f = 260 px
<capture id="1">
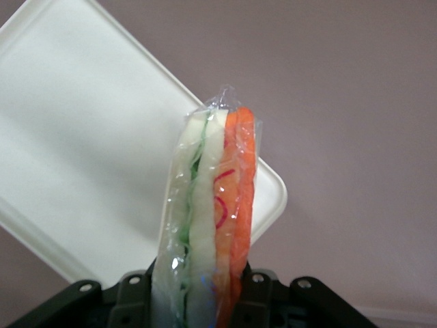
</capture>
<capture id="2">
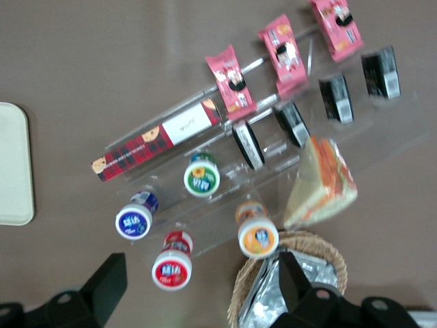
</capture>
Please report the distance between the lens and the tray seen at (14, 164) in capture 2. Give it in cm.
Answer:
55.6 cm
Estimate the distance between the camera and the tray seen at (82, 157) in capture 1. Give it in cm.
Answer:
32.1 cm
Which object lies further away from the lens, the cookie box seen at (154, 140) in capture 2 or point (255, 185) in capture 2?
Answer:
Point (255, 185) in capture 2
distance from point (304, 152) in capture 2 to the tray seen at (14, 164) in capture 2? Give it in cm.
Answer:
59.0 cm
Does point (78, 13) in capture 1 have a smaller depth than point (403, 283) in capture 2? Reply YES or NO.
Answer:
YES
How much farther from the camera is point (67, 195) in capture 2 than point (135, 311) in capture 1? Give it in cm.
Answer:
49.7 cm
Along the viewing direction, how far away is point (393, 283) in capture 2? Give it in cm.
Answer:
65.2 cm
